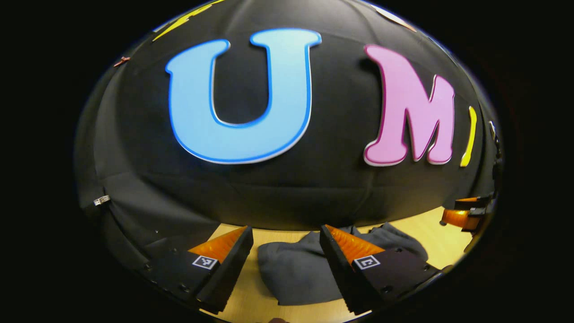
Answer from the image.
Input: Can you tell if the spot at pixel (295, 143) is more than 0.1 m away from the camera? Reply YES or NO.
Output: YES
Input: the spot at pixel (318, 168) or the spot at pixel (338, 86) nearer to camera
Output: the spot at pixel (338, 86)
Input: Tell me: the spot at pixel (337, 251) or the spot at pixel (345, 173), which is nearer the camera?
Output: the spot at pixel (337, 251)
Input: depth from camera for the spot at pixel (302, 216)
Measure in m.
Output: 0.362 m
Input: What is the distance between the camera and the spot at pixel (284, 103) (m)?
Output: 0.218 m
